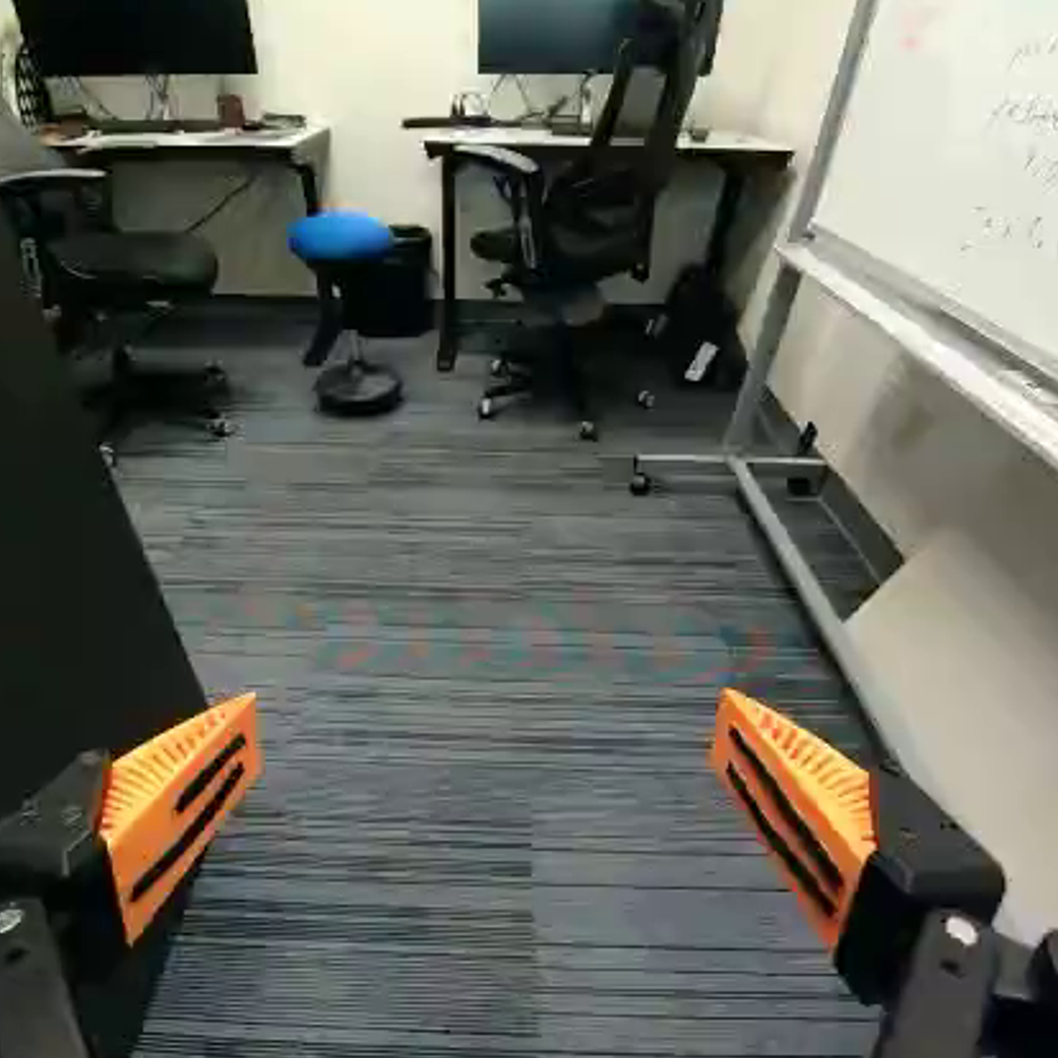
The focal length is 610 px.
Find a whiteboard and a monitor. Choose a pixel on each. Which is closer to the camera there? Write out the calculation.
Whiteboard: at (1049, 159), depth ≈ 74.9 cm
Monitor: at (100, 8), depth ≈ 204.1 cm
Depths: 74.9 < 204.1
Closer: whiteboard
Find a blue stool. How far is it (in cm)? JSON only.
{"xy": [338, 244], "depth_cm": 179.0}
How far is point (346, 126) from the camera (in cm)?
243.7
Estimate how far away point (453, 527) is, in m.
1.671
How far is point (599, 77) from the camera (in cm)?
221.7
